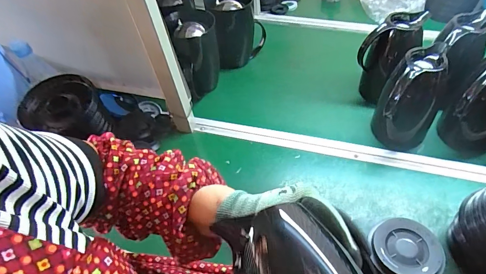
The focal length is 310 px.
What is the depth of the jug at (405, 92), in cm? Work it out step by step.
Edge pixels: (432, 45), (391, 150)
True span ≈ 24.6 cm
Apparent span = √((432 - 391)² + (150 - 45)²) = 113 px
Distance from the camera = focal length × true span / apparent span = 310 × 24.6 / 113 = 67.5 cm
